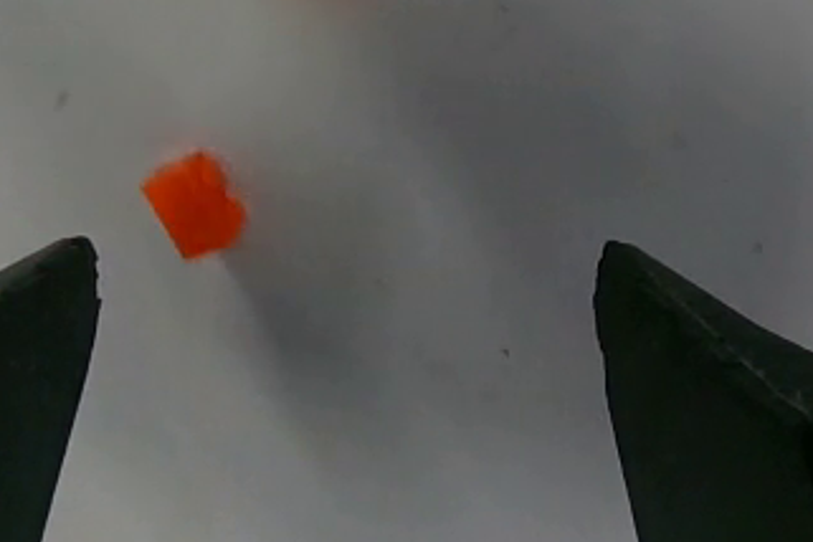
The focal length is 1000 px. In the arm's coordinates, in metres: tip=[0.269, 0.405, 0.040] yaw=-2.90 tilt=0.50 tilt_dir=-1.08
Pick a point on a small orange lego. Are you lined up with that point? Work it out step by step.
Small orange lego: at (196, 208)
Where the gripper would land: (367, 195)
Gap right in the image ≈ -0.028 m
Gap up in the image ≈ -0.002 m
Image right, in the arm's axes = (cos(yaw), sin(yaw)) = (cos(-2.90), sin(-2.90)) = (-0.971, -0.239)
Image up, in the arm's axes = (-sin(yaw), cos(yaw)) = (0.239, -0.971)
Move = gap right × image right + gap up × image up = -0.028 × (-0.971, -0.239) + (-0.002) × (0.239, -0.971) = (0.027, 0.009) m
Target = tip + move = (0.269, 0.405) + (0.027, 0.009) = (0.296, 0.414) m
Length of the move = √(0.027² + 0.009²) = 0.028 m
Lined up (within 0.02 m)? 0.028 ≥ 0.02, so no
